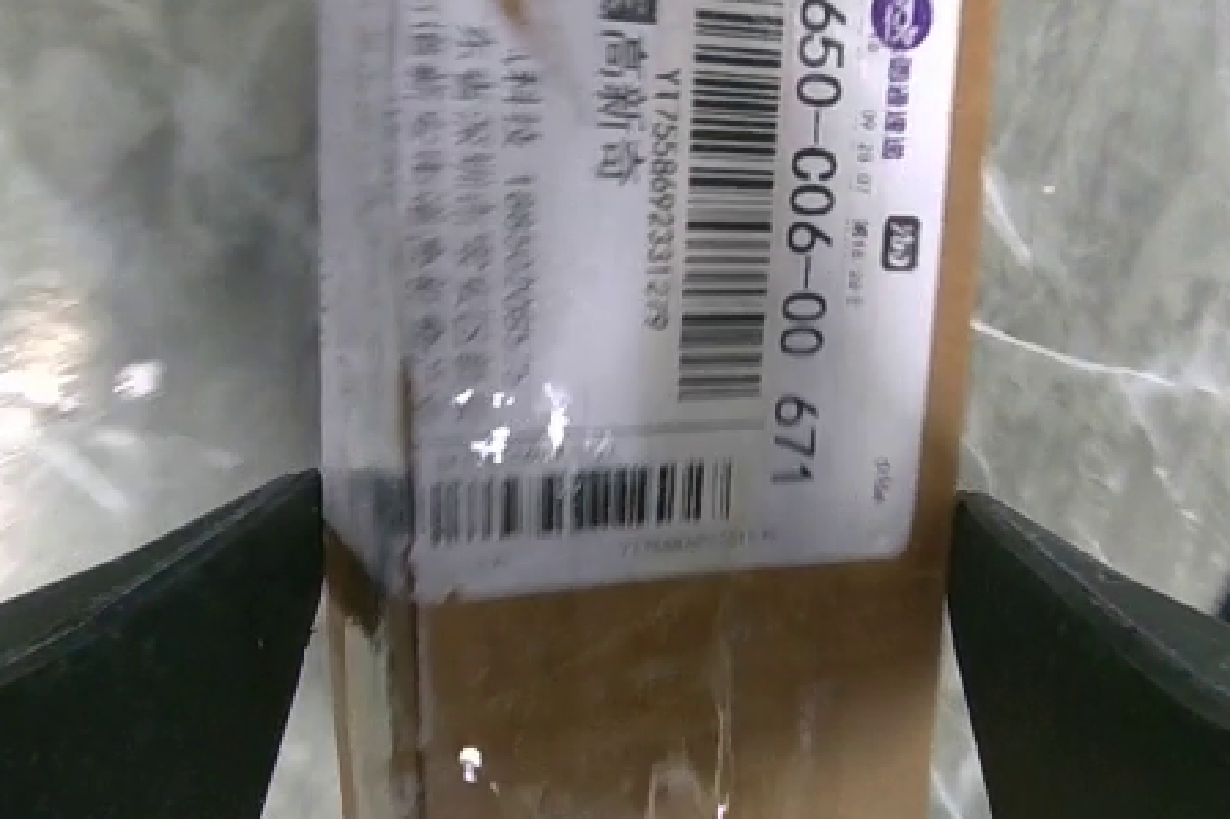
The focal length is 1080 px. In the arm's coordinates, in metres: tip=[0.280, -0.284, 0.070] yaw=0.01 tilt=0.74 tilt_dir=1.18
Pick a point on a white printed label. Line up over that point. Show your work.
White printed label: at (667, 184)
Where the gripper would land: (636, 509)
Gap right in the image: about -0.004 m
Gap up in the image: about 0.045 m
Image right, in the arm's axes = (cos(yaw), sin(yaw)) = (cos(0.01), sin(0.01)) = (1.000, 0.010)
Image up, in the arm's axes = (-sin(yaw), cos(yaw)) = (-0.010, 1.000)
Move = gap right * image right + gap up * image up = -0.004 * (1.000, 0.010) + 0.045 * (-0.010, 1.000) = (-0.004, 0.045) m
Target = tip + move = (0.280, -0.284) + (-0.004, 0.045) = (0.276, -0.239) m
Distance to move = sqrt((-0.004)^2 + 0.045^2) = 0.045 m
Lined up before the move (within 0.02 m)? 0.045 >= 0.02, so no
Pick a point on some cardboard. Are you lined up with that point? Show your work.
Cardboard: at (636, 801)
Where the gripper would land: (636, 509)
Gap right in the image: about -0.008 m
Gap up in the image: about -0.026 m
Image right, in the arm's axes = (cos(yaw), sin(yaw)) = (cos(0.01), sin(0.01)) = (1.000, 0.010)
Image up, in the arm's axes = (-sin(yaw), cos(yaw)) = (-0.010, 1.000)
Move = gap right * image right + gap up * image up = -0.008 * (1.000, 0.010) + (-0.026) * (-0.010, 1.000) = (-0.008, -0.026) m
Target = tip + move = (0.280, -0.284) + (-0.008, -0.026) = (0.272, -0.310) m
Distance to move = sqrt((-0.008)^2 + (-0.026)^2) = 0.027 m
Lined up (within 0.02 m)? 0.027 >= 0.02, so no
